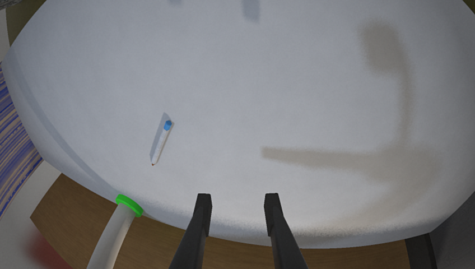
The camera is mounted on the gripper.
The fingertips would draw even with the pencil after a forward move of 9.5 cm.
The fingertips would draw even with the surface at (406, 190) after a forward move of 4.1 cm.
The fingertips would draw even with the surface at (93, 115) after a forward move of 12.4 cm.
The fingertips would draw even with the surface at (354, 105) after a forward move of 4.9 cm.
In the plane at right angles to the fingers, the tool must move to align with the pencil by 10.1 cm to the left and 0.3 cm up.
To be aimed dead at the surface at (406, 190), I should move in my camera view down.
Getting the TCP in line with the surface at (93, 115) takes 24.7 cm to the left and 3.5 cm up.
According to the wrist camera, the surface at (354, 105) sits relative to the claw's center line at 6.8 cm up.
